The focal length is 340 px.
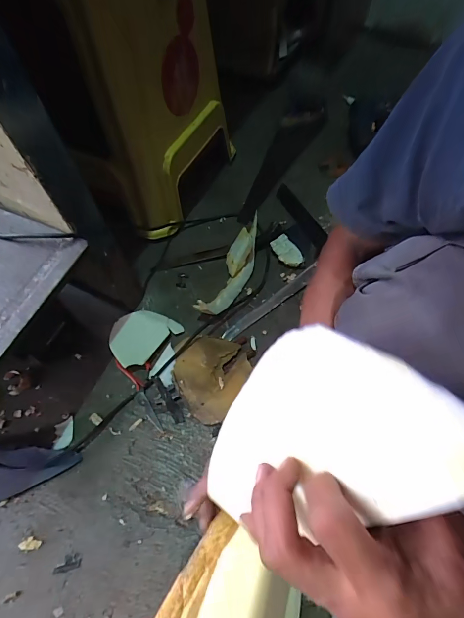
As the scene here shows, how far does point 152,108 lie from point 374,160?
1.825 feet

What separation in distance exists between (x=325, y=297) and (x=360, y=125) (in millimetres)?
749

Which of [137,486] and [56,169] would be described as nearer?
[56,169]

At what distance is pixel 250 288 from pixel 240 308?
5.5 centimetres

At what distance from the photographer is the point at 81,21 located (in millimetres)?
395

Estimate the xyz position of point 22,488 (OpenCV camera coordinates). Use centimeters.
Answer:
(-32.6, 27.9, 52.2)

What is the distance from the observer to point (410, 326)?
0.196 m

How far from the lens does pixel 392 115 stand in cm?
26.7

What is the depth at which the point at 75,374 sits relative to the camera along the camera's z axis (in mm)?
623

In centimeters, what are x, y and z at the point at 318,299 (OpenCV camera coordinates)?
(11.0, -1.2, 42.6)

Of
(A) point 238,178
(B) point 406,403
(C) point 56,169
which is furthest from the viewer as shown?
(A) point 238,178

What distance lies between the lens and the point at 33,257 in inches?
17.35

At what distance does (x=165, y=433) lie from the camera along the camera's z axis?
56.6 centimetres

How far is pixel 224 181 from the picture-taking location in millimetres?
887

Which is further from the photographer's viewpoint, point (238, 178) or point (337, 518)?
point (238, 178)

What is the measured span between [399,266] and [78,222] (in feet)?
1.442

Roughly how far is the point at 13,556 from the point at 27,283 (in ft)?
1.298

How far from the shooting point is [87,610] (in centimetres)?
45.8

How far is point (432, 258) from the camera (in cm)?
21.1

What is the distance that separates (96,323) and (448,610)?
0.650m

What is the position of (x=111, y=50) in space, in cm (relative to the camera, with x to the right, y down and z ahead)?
(-15.5, -33.2, 43.2)

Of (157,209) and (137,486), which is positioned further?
(157,209)

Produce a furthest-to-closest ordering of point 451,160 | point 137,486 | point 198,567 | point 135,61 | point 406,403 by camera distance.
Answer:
point 137,486, point 135,61, point 198,567, point 451,160, point 406,403
